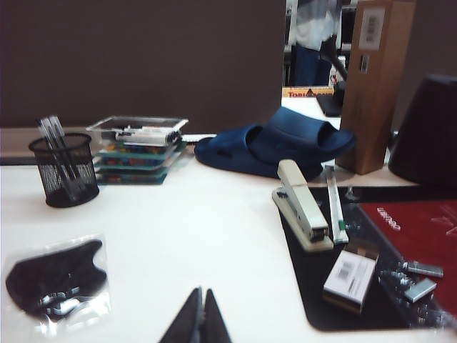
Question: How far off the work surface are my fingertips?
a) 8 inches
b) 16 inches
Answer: a) 8 inches

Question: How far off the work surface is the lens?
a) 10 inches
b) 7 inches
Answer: a) 10 inches

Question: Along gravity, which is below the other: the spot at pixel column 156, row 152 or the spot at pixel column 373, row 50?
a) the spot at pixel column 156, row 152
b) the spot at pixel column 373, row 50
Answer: a) the spot at pixel column 156, row 152

